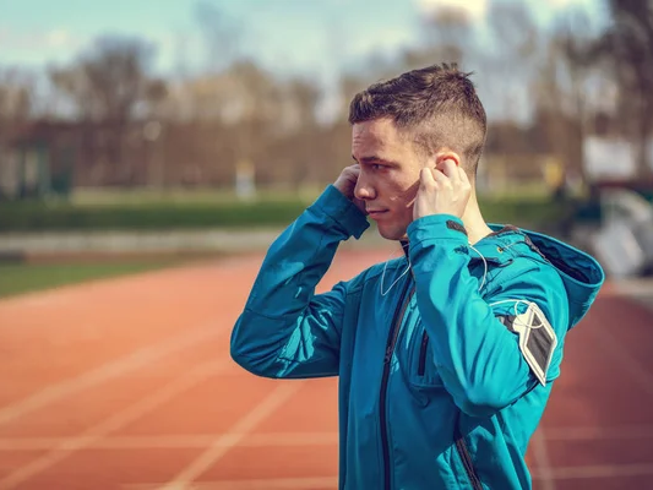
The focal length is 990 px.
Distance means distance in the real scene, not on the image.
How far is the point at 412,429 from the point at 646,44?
76.8 feet

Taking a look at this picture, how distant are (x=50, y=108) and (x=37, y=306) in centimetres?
5804

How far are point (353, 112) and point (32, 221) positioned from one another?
3736 centimetres

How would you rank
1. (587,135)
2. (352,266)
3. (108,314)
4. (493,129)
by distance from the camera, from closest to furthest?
(108,314)
(352,266)
(587,135)
(493,129)

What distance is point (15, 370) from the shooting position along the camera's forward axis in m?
11.2

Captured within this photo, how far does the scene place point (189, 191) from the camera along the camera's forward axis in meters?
73.1

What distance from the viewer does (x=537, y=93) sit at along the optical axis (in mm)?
51847

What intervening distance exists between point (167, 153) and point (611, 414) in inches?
2586

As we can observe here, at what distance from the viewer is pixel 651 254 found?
70.1 ft

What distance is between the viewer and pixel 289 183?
74.9 meters

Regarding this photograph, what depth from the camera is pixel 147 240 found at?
35.2 metres

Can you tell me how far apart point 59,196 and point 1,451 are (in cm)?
4009

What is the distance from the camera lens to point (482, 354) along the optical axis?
1888mm

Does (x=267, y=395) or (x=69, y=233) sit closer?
(x=267, y=395)

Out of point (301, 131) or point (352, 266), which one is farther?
point (301, 131)

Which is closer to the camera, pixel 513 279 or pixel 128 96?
pixel 513 279

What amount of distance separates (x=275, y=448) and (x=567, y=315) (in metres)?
5.51

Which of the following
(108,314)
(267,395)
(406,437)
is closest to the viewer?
(406,437)

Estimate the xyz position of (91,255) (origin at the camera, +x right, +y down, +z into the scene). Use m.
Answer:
(-7.78, 0.34, 32.77)

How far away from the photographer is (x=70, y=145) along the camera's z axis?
71.3 metres

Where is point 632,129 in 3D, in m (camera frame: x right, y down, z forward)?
(12.70, -4.80, 40.79)

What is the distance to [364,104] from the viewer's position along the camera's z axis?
2.17m

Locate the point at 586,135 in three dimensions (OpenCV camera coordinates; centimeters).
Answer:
(1180, -498, 4471)
